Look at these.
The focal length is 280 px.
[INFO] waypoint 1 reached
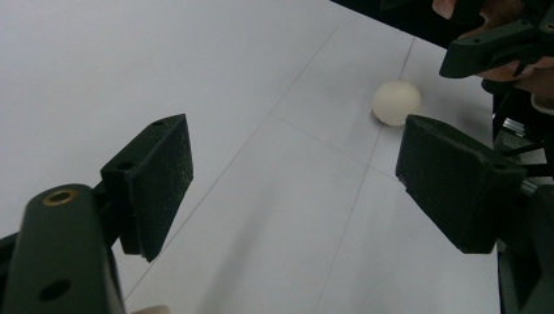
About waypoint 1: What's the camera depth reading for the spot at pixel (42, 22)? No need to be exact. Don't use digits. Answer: Twenty-five centimetres
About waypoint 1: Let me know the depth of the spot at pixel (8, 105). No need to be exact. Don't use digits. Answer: Nineteen centimetres
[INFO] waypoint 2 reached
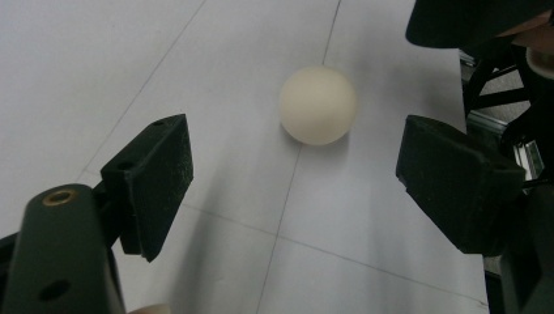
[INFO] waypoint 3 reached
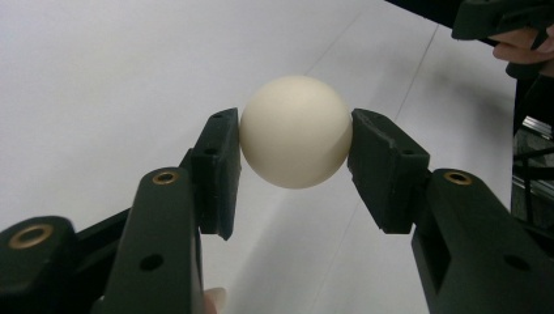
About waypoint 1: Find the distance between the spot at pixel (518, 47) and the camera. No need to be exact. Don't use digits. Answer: Fifteen centimetres
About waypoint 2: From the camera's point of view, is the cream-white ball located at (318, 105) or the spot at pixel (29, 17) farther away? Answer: The spot at pixel (29, 17)
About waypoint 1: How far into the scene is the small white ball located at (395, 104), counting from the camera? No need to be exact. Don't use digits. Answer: Twenty-four centimetres
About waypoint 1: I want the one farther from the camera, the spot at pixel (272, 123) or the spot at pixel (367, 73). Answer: The spot at pixel (367, 73)
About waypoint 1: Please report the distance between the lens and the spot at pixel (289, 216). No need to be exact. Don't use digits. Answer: Nineteen centimetres
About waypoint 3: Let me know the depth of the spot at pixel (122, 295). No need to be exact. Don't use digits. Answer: Four centimetres
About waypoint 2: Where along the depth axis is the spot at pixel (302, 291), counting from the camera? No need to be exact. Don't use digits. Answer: Twelve centimetres
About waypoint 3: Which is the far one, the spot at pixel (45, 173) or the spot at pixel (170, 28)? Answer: The spot at pixel (170, 28)
